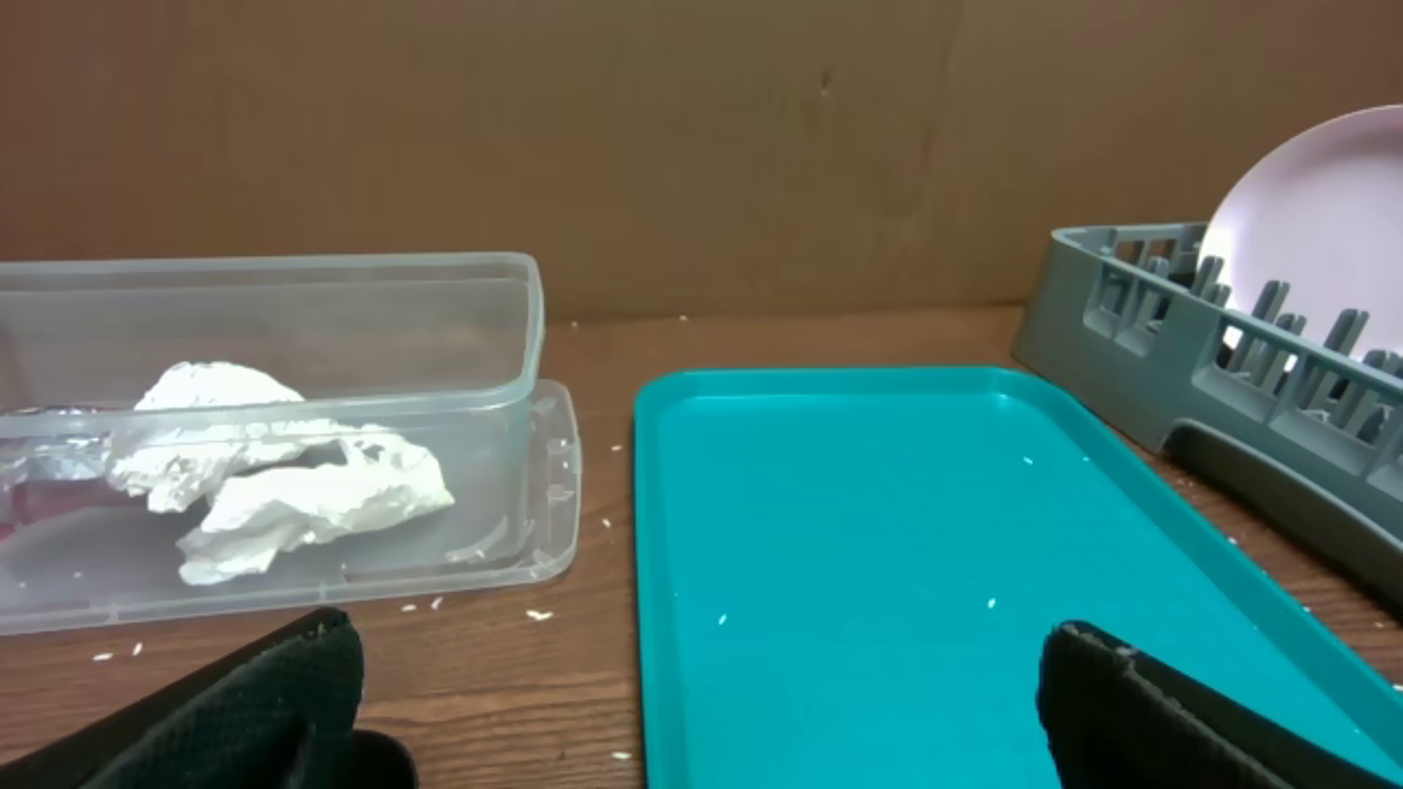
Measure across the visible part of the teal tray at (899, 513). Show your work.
Physical size ≈ 30.6 cm
Edges: (639, 581), (1262, 573)
Apparent size = √((1262 - 639)² + (581 - 573)²) = 623 px
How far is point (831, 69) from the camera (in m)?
0.552
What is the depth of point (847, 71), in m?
0.555
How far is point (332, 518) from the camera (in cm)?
31.1
